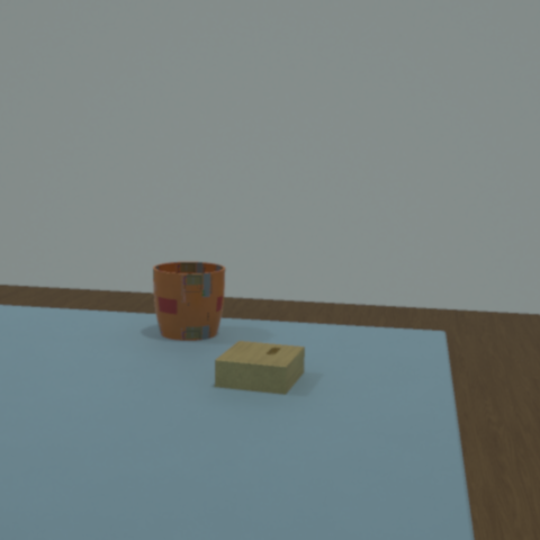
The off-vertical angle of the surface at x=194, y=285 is 1 deg.
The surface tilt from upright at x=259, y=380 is 0 deg.
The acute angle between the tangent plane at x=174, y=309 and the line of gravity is 6 deg.
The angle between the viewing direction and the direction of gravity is 80 deg.
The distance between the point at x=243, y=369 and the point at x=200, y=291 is 0.154 m.
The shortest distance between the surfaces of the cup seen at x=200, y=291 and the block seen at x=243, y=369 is 0.088 m.
